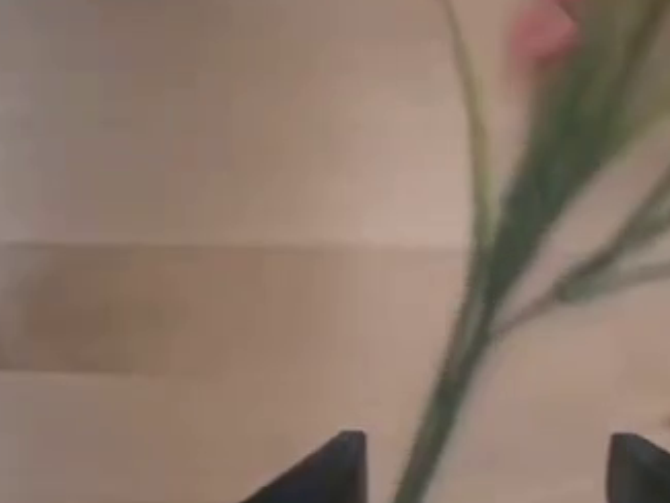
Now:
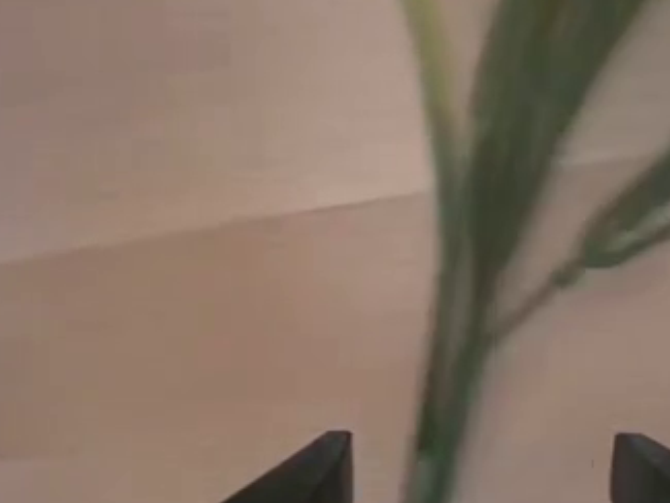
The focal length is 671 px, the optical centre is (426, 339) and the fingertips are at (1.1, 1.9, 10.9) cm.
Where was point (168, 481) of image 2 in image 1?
[249, 406]
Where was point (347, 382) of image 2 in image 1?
[377, 353]
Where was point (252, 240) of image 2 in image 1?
[320, 259]
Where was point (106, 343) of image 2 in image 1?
[224, 306]
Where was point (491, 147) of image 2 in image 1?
[508, 227]
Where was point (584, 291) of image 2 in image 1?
[550, 318]
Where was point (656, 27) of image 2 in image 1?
[608, 178]
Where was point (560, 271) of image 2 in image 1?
[539, 303]
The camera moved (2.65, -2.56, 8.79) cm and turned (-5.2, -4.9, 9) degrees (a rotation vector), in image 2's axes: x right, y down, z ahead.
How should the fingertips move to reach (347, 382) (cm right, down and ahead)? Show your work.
In image 1: (377, 353)
Lens distortion: small
Corrected for the turn = (377, 353) rotated by (5.2, 4.9, -9) degrees = (432, 295)
Parallax in y = 295 - 382 = -87 px
Pixels from centre = 295 - 339 = -44 px
Depth = (focal length * move down - pixels from centre * move ahead) / parallax = (671 * (-2.56) - (-44) * 8.79) / (-87) = (-1717.76 - (-386.76)) / (-87) = -1331 / (-87) = 15.3 cm
Right of the camera = (x - centre x) * depth / focal length = (347 - 426) * 15.3 / 671 = -1.8 cm
Down from the camera = (y - centre y) * depth / focal length = (382 - 339) * 15.3 / 671 = 1.0 cm
From the fingertips = (right, down, depth) - fingertips = (-1.8, 1.0, 15.3) - (1.1, 1.9, 10.9) = (-2.9, -0.9, 4.4) cm
Between the fingers? no
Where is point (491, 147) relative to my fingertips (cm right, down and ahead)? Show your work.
In image 1: (508, 227)
Lens distortion: small
Corrected for the turn = (508, 227) rotated by (5.2, 4.9, -9) degrees = (545, 145)
Parallax in x = 545 - 491 = 54 px
Pixels from centre = 545 - 426 = 119 px
Depth = (focal length * move right - pixels from centre * move ahead) / parallax = (671 * 2.65 - 119 * 8.79) / 54 = (1778.15 - 1046.01) / 54 = 732.14 / 54 = 13.6 cm
Right of the camera = (x - centre x) * depth / focal length = (491 - 426) * 13.6 / 671 = 1.3 cm
Down from the camera = (y - centre y) * depth / focal length = (147 - 339) * 13.6 / 671 = -3.9 cm
From the fingertips = (right, down, depth) - fingertips = (1.3, -3.9, 13.6) - (1.1, 1.9, 10.9) = (0.2, -5.8, 2.7) cm
Between the fingers? no
